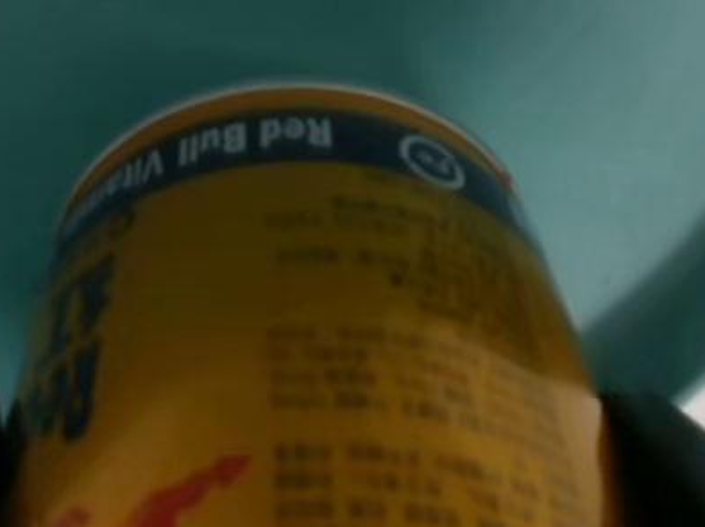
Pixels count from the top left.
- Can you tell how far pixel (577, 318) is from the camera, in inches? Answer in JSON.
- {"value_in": 6.4}
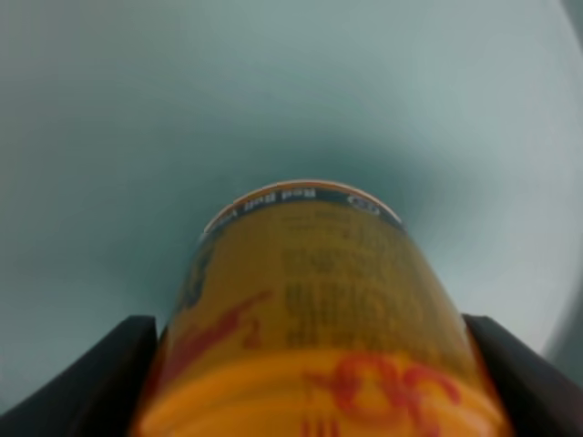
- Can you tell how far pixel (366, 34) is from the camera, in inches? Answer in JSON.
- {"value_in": 5.5}
